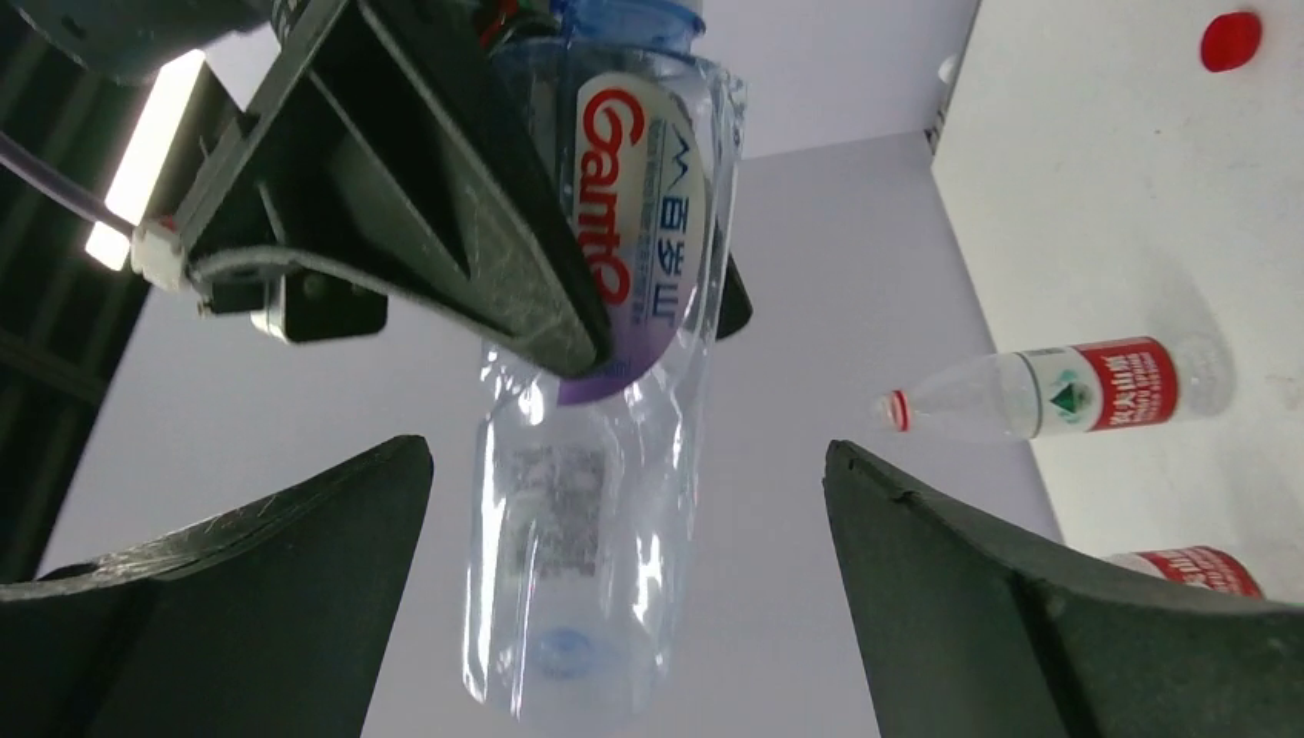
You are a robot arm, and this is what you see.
Say someone nudges the red-lettered label at 1201,568 straight away from the middle of the picture. Would it slide right or left?

right

Is it false or true that the round red plastic screw cap at 1234,34 lies on the side of the bottle at 1020,395 opposite the left?

true

Which way in the image should the round red plastic screw cap at 1234,34 be dragged so it ends up nearer the bottle at 1020,395, right or left?

left

Is the horizontal gap from the red-lettered label at 1201,568 to the right edge bigger than half the image width?

no

